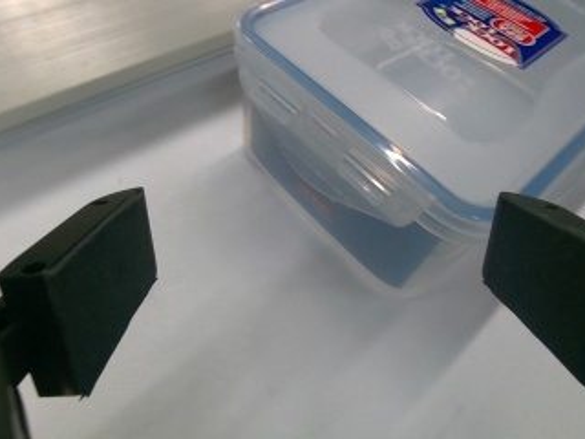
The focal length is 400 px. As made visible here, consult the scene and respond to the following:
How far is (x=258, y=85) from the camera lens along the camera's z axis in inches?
5.88

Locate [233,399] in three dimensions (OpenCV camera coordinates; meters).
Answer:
(-0.020, 0.062, 0.136)

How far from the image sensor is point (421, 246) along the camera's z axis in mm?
139

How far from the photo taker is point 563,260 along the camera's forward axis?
7.5 centimetres

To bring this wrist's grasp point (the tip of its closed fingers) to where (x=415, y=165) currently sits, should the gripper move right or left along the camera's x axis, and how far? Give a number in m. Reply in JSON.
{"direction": "right", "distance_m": 0.027}

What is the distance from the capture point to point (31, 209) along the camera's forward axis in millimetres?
166

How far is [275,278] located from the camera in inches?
6.46

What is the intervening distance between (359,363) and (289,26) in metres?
0.130

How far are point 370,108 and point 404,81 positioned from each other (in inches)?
0.81

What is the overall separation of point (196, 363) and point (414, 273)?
0.089 metres

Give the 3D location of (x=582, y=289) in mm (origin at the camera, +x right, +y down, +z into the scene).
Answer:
(53, 13, 72)

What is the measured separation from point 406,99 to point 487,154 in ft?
0.104

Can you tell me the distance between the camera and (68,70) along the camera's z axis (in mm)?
196

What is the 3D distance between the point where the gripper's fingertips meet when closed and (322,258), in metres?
0.063

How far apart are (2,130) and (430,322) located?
0.678 ft

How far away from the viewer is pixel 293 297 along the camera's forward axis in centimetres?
16.1

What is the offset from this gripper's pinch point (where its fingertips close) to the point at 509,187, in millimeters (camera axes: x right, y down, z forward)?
(55, -12, 7)

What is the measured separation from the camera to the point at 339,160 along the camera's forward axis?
137 mm

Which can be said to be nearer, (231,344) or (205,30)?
(231,344)

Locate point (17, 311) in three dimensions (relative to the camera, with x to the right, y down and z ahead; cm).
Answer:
(-4.5, 1.5, 6.4)

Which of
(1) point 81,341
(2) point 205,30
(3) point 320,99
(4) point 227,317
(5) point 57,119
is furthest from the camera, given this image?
(2) point 205,30

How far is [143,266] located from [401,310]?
111 mm

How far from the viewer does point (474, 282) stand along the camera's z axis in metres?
0.177

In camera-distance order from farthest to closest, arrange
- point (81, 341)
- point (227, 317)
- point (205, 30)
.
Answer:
point (205, 30) → point (227, 317) → point (81, 341)

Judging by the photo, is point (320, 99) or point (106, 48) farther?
point (106, 48)

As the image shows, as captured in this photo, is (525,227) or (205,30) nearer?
(525,227)

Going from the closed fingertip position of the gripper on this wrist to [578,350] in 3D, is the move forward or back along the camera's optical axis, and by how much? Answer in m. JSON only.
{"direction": "back", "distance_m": 0.039}
